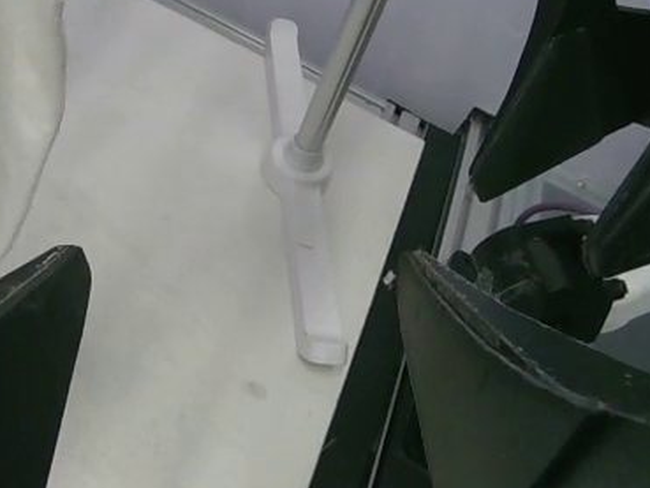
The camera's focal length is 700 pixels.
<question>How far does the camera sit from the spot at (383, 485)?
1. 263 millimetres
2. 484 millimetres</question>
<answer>2</answer>
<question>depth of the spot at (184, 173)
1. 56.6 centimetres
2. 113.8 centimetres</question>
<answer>1</answer>
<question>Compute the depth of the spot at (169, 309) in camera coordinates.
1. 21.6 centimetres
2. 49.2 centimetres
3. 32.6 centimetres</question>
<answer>2</answer>
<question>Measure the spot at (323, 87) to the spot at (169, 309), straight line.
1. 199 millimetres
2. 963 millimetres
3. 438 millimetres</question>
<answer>1</answer>
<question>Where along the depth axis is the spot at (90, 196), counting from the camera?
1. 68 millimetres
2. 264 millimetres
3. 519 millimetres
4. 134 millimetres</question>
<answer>3</answer>
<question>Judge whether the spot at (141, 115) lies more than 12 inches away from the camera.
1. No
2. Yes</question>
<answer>2</answer>
